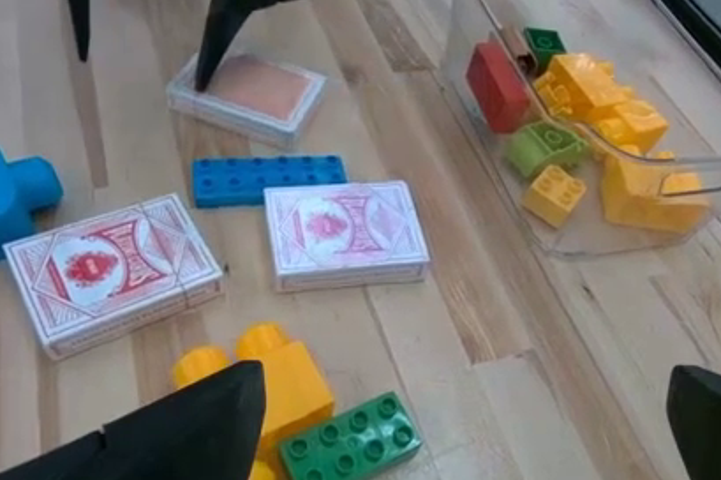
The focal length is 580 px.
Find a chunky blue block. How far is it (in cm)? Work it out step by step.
Pixel: (230, 179)
Endpoints: (192, 184), (346, 177)
Size in the image = √((346 − 192)² + (184 − 177)²) = 154 px
Real size ≈ 9.6 cm
Depth = focal length × real size / size in the image = 580 × 9.6 / 154 = 36.2 cm
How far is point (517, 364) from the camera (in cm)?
34.5
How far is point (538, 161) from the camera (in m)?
0.378
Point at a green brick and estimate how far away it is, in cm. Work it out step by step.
Pixel: (367, 438)
Endpoints: (290, 479), (409, 419)
Size in the image = √((409 − 290)² + (479 − 419)²) = 133 px
Real size ≈ 6.5 cm
Depth = focal length × real size / size in the image = 580 × 6.5 / 133 = 28.3 cm
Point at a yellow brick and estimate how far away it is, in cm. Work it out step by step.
Pixel: (550, 198)
Endpoints: (534, 182), (572, 207)
Size in the image = √((572 − 534)² + (207 − 182)²) = 45 px
Real size ≈ 3.1 cm
Depth = focal length × real size / size in the image = 580 × 3.1 / 45 = 40.0 cm
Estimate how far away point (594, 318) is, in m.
0.377
